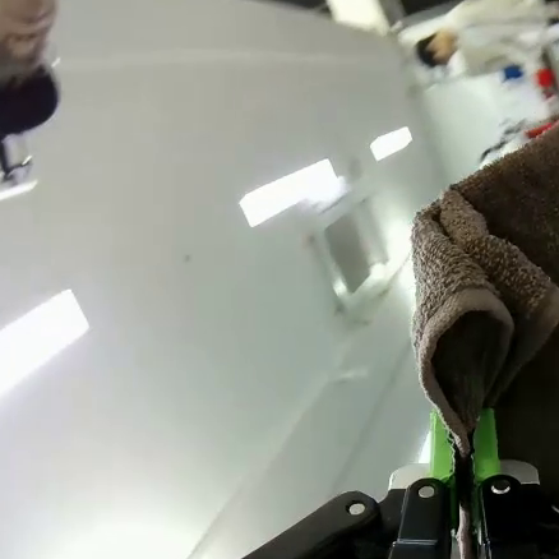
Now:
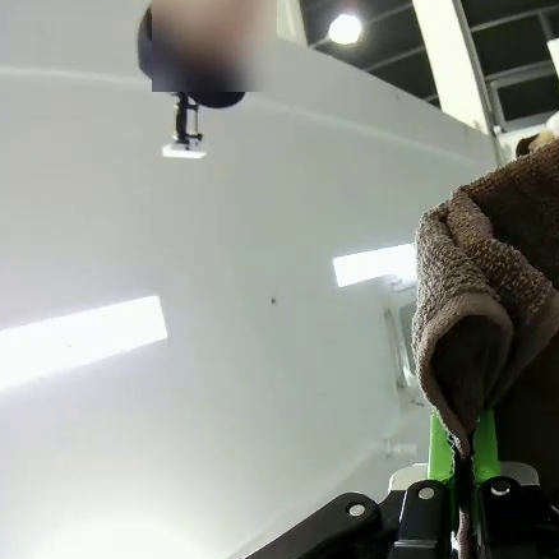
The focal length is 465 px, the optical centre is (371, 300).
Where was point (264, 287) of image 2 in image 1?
[175, 249]
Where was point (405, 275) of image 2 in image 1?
[324, 196]
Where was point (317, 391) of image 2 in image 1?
[253, 339]
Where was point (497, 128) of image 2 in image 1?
[394, 26]
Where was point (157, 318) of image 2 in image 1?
[76, 312]
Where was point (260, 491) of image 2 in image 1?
[220, 457]
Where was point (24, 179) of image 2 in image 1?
out of view
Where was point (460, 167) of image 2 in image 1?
[360, 74]
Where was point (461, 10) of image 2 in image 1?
out of view
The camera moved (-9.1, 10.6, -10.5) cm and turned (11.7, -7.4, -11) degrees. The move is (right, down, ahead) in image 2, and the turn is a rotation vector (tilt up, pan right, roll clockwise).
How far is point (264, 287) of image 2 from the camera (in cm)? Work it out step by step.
In image 1: (175, 249)
Lens distortion: too large to triangulate
Depth by eye ≈ 220.3 cm
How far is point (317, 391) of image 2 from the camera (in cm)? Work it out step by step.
In image 1: (253, 339)
Lens distortion: small
Without the rotation = (253, 339) rotated by (-11.7, 7.4, 11) degrees = (298, 417)
Shift in y = 417 − 391 = 26 px
Pixels from centre = 417 − 300 = 117 px
Depth = (focal length × move down − pixels from centre × move ahead) ÷ shift = (465 × 10.6 − 117 × (-10.5)) ÷ 26 = (4929 − (-1228.5)) ÷ 26 = 6157.5 ÷ 26 = 236.8 cm
